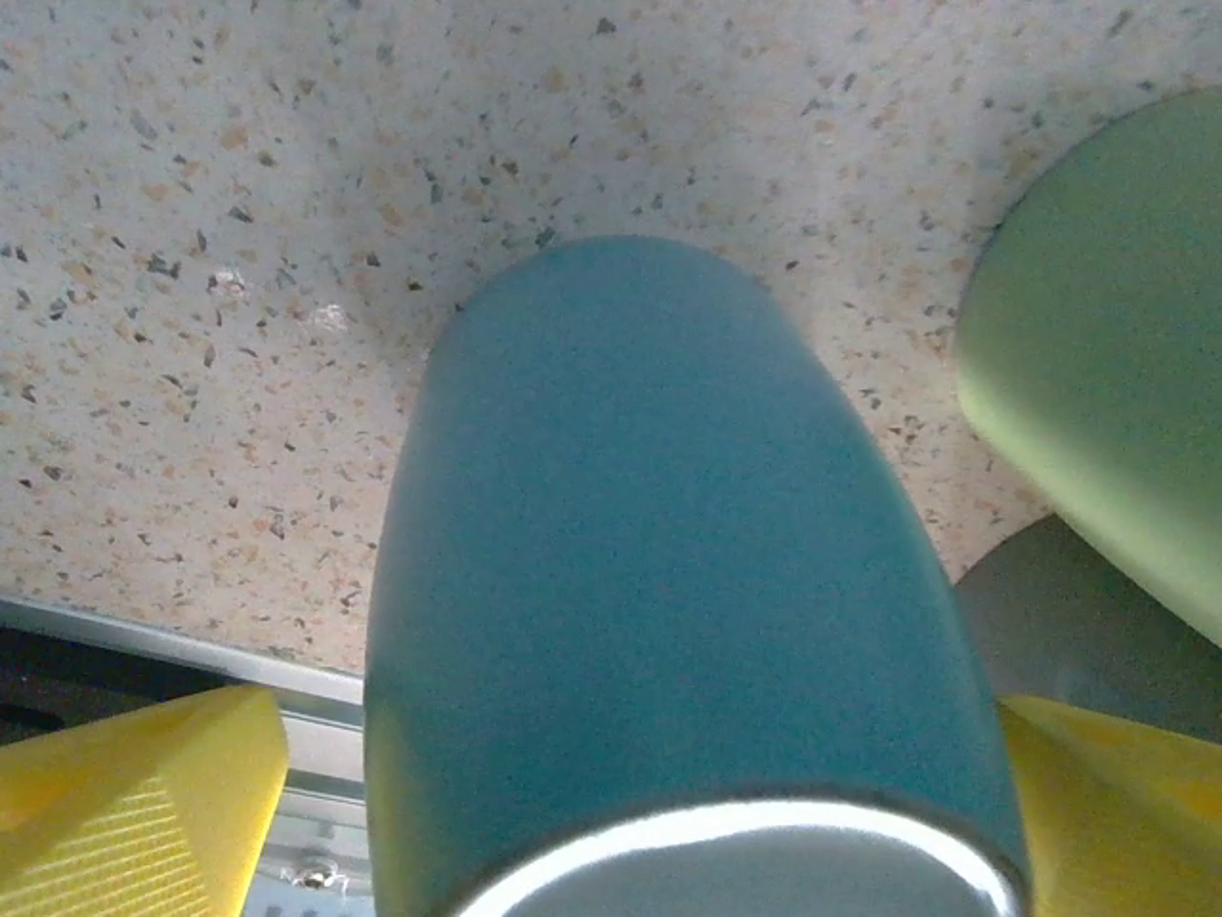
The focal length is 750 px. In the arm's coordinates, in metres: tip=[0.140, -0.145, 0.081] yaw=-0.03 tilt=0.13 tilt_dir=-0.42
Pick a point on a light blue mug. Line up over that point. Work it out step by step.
Light blue mug: pixel (676, 686)
Where the gripper would land: (581, 448)
Error right in the image ~ 0.003 m
Error up in the image ~ 0.026 m, after correcting for the viewing angle (in raw pixels, the point is below the landing spot)
Image right, in the arm's axes = (cos(yaw), sin(yaw)) = (cos(-0.03), sin(-0.03)) = (1.000, -0.030)
Image up, in the arm's axes = (-sin(yaw), cos(yaw)) = (0.030, 1.000)
Move = error right * image right + error up * image up = 0.003 * (1.000, -0.030) + 0.026 * (0.030, 1.000) = (0.004, 0.026) m
Goal = tip + move = (0.140, -0.145) + (0.004, 0.026) = (0.144, -0.119) m
Distance to move = sqrt(0.004**2 + 0.026**2) = 0.026 m
Lined up to begin with (within 0.02 m)? 0.026 >= 0.02, so no
